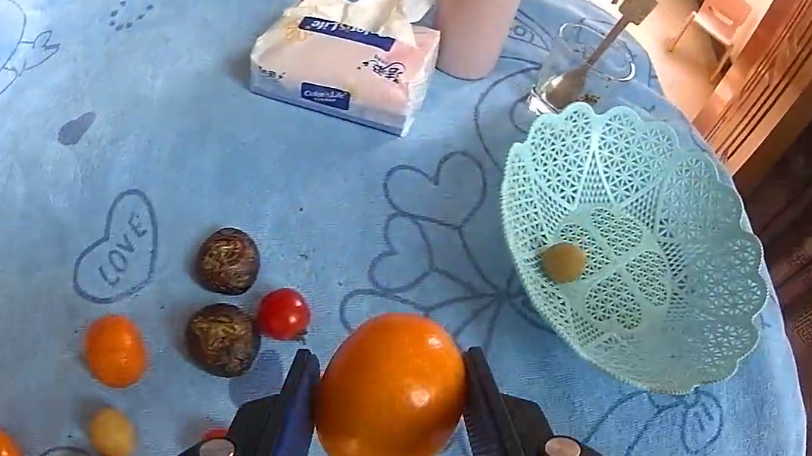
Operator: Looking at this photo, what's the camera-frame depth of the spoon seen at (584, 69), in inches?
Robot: Somewhere near 12.6 in.
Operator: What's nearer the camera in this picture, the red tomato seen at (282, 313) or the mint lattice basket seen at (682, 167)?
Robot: the red tomato
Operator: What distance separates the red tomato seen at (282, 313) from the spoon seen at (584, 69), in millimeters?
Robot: That's roughly 280 mm.
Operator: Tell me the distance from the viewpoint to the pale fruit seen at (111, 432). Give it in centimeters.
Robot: About 19.7 cm.
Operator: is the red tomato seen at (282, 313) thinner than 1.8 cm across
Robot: No
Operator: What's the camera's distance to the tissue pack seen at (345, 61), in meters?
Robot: I'd say 0.308 m.
